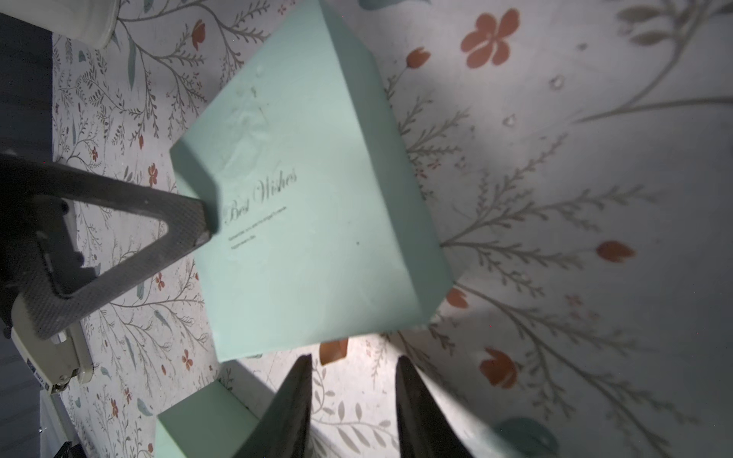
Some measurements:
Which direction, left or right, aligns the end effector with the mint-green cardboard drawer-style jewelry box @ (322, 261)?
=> Left
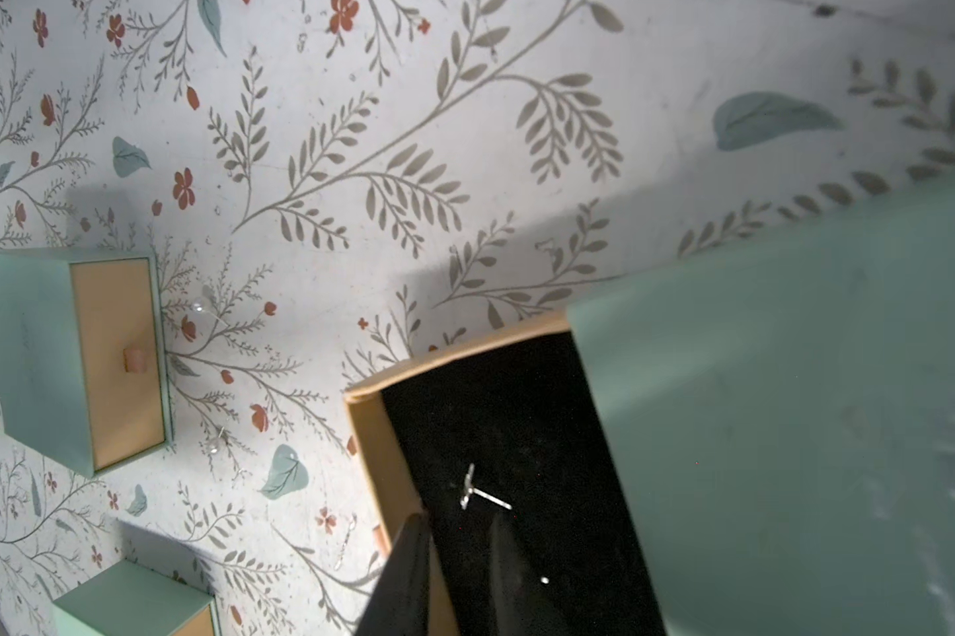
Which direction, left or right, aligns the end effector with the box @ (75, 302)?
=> Left
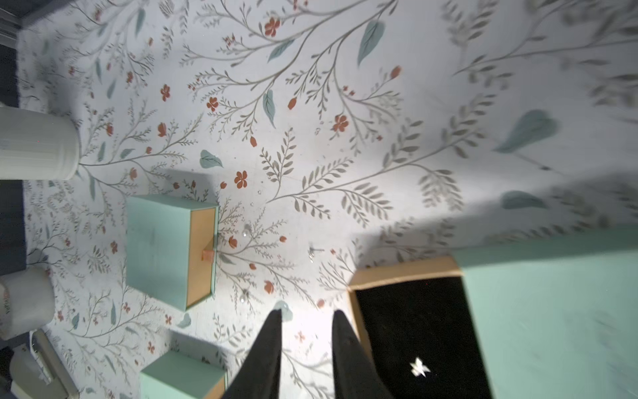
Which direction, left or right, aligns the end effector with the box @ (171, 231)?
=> Left
